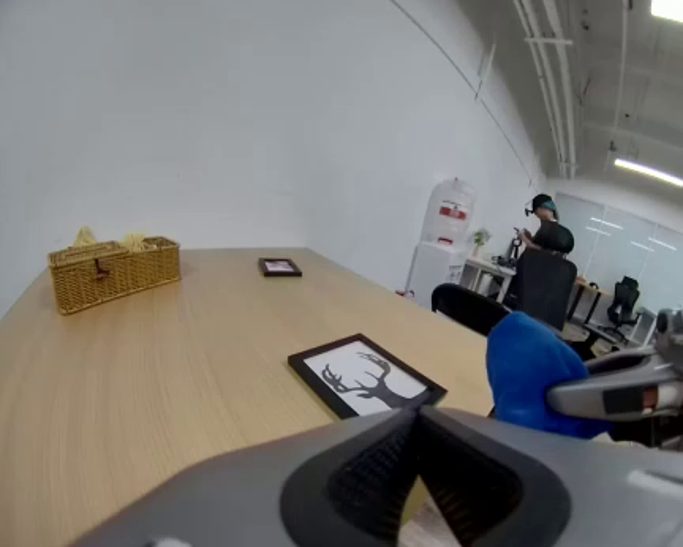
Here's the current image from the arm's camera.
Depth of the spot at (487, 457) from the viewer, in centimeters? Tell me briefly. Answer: The spot at (487, 457) is at a depth of 4.9 centimeters.
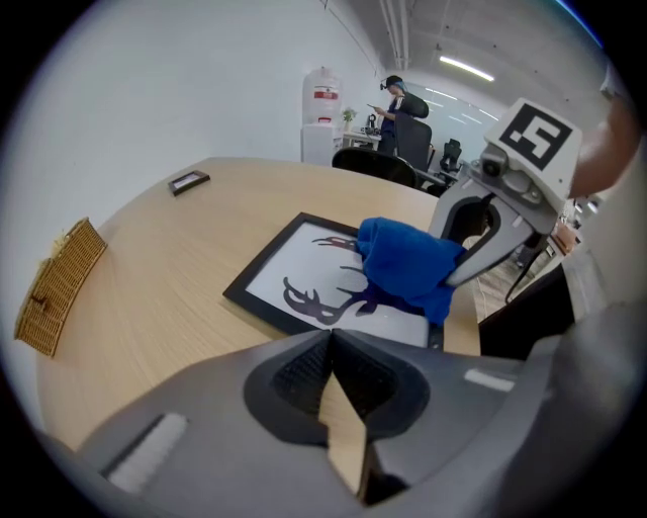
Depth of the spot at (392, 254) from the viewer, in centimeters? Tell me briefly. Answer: The spot at (392, 254) is at a depth of 11.4 centimeters.
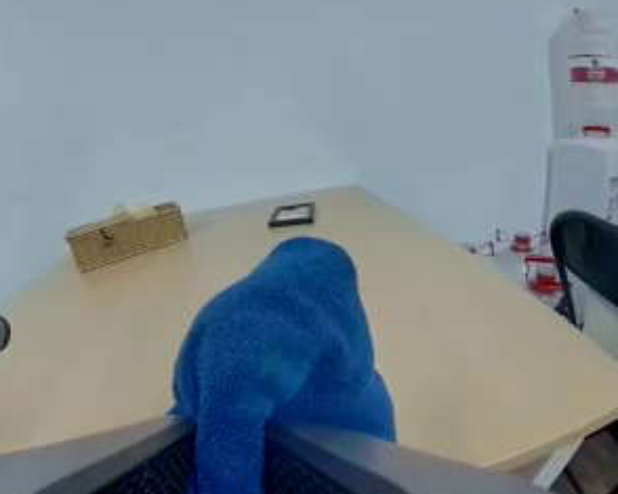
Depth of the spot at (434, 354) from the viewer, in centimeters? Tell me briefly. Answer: The spot at (434, 354) is at a depth of 31.1 centimeters.
